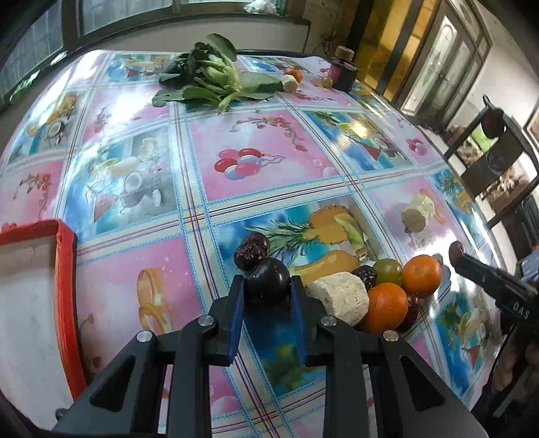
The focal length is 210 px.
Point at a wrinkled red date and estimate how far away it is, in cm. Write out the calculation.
Location: (251, 250)
Edges: (237, 266), (266, 237)
Apparent size = sqrt((266 - 237)**2 + (266 - 237)**2) = 41 px
True size ~ 2.6 cm
Depth = focal length * true size / apparent size = 210 * 2.6 / 41 = 13.3 cm
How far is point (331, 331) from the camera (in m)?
0.072
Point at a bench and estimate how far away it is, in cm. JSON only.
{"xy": [269, 188], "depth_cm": 17.0}
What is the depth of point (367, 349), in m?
0.063
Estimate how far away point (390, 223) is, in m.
0.174
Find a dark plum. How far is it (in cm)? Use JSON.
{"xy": [267, 281], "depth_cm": 11.1}
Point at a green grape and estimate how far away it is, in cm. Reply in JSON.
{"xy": [388, 271], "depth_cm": 12.5}
